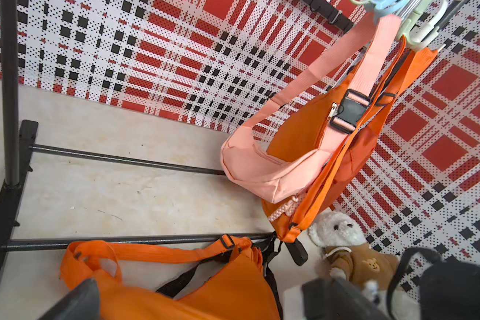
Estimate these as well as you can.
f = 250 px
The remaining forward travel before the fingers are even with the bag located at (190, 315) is 0.095 meters.
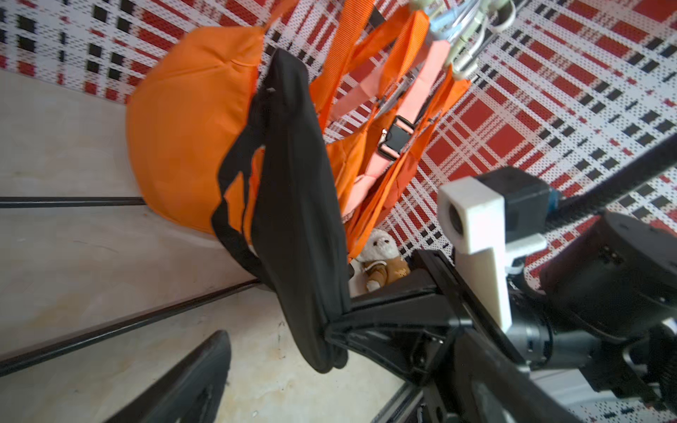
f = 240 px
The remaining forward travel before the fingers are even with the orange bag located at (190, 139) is 0.163 meters.
